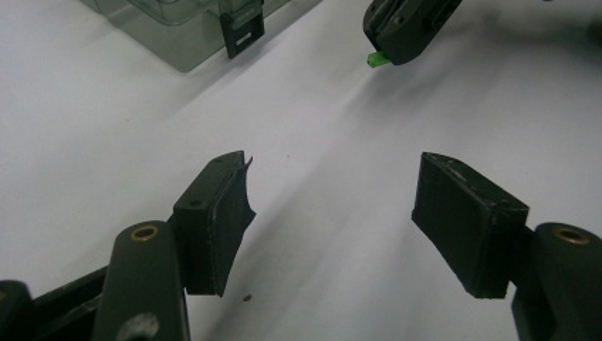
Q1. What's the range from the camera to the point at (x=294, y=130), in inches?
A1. 6.2 inches

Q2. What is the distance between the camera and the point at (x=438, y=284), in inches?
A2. 5.2 inches

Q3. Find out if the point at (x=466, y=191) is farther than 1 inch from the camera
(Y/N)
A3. Y

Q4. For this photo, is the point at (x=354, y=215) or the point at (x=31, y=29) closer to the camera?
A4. the point at (x=354, y=215)

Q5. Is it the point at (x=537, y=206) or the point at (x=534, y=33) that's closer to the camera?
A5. the point at (x=537, y=206)

